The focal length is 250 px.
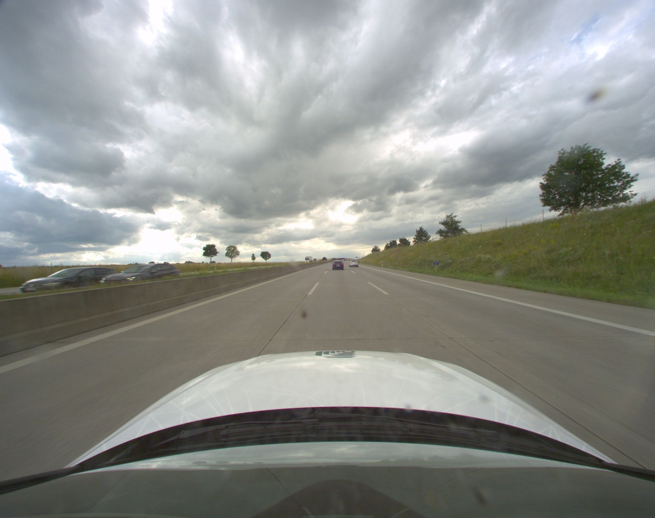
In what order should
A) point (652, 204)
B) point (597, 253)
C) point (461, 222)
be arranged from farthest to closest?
point (461, 222), point (652, 204), point (597, 253)

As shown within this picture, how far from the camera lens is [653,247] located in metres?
11.9

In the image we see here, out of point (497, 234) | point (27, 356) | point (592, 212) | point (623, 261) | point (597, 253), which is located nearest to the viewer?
point (27, 356)

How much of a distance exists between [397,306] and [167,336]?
19.9 ft

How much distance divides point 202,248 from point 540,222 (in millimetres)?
76855

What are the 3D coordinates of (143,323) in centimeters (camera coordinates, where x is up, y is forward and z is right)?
(-163, 615, -473)

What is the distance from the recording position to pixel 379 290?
38.3 ft

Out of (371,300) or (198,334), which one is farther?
(371,300)

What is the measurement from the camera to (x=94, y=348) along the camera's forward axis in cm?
438

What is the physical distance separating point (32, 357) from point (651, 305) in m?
14.4

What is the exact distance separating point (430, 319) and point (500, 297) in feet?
16.8

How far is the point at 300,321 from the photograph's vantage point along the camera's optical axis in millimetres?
6087

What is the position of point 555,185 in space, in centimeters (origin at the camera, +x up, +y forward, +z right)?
(734, 2537, 2316)

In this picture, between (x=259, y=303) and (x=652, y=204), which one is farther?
(x=652, y=204)

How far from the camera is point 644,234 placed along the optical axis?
42.3 feet

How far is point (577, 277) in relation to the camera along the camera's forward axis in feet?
41.7

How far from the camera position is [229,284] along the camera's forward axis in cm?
1317

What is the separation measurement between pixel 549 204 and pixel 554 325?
2979cm

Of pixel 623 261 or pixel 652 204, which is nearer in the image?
pixel 623 261

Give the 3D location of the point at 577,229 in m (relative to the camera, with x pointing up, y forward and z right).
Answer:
(2.06, 18.16, 18.16)

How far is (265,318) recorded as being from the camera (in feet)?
21.2

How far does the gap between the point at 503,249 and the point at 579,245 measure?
837 centimetres

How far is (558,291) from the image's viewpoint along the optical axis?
994 cm
